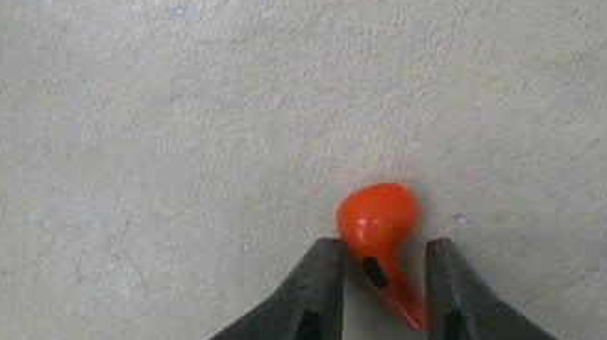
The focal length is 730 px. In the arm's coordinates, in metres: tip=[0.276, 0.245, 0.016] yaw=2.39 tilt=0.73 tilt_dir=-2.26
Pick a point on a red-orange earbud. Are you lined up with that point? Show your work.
Red-orange earbud: pixel (374, 218)
Spot straight below the gripper: (384, 254)
Offset right in the image ≈ -0.002 m
Offset up in the image ≈ 0.008 m
Image right, in the arm's axes = (cos(yaw), sin(yaw)) = (cos(2.39), sin(2.39)) = (-0.731, 0.683)
Image up, in the arm's axes = (-sin(yaw), cos(yaw)) = (-0.683, -0.731)
Move = offset right * image right + offset up * image up = -0.002 * (-0.731, 0.683) + 0.008 * (-0.683, -0.731) = (-0.004, -0.007) m
New position = tip + move = (0.276, 0.245) + (-0.004, -0.007) = (0.272, 0.238) m
Distance to move = sqrt((-0.004)^2 + (-0.007)^2) = 0.008 m
Lined up (within 0.02 m)? 0.008 < 0.02, so yes
